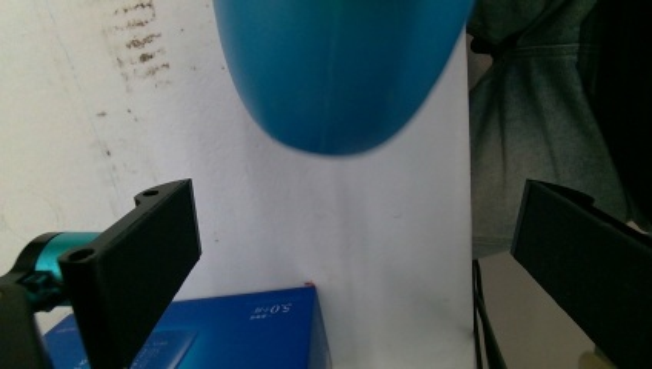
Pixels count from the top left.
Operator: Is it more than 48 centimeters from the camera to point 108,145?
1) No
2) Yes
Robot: 1
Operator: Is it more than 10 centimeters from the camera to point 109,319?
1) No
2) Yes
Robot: 1
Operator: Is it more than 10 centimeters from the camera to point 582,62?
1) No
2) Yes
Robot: 2
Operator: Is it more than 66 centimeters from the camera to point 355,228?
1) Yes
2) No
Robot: 2
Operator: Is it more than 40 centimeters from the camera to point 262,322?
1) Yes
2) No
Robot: 2
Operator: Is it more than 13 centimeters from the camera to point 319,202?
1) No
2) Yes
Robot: 2
